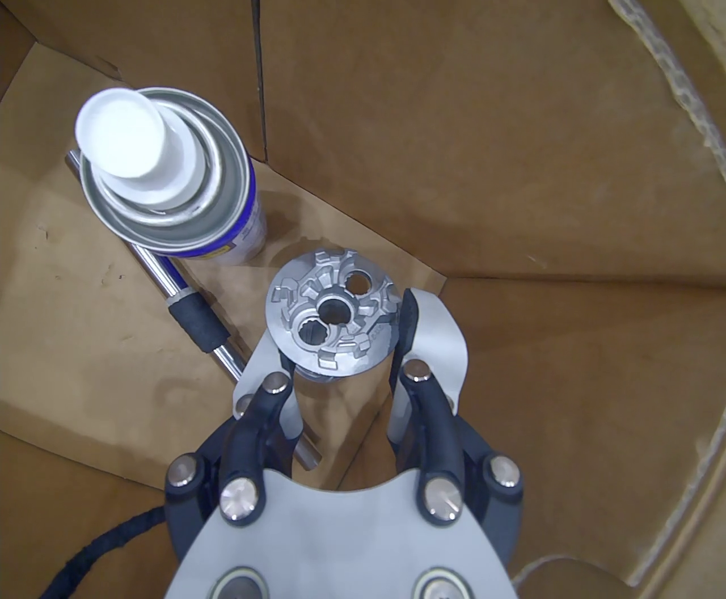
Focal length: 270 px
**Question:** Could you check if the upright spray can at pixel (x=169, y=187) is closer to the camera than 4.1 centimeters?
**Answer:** No.

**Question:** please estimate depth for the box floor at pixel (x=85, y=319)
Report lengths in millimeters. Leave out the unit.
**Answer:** 145

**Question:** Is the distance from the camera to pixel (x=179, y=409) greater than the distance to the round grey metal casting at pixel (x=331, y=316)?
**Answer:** Yes.

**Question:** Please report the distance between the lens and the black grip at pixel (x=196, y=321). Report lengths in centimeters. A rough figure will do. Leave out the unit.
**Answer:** 15

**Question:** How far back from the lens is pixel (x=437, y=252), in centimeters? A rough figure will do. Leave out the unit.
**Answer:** 17

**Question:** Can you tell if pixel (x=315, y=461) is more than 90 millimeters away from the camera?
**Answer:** Yes.

